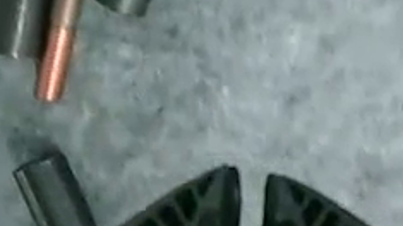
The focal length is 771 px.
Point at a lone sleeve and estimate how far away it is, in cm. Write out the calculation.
Pixel: (55, 204)
Opposite edges: (32, 214), (82, 191)
Apparent span = √((82 − 32)² + (214 − 191)²) = 55 px
True span ≈ 1.8 cm
Distance = focal length × true span ÷ apparent span = 771 × 1.8 ÷ 55 = 25.2 cm
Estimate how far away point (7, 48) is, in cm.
25.3
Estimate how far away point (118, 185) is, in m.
0.268
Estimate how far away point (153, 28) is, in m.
0.258
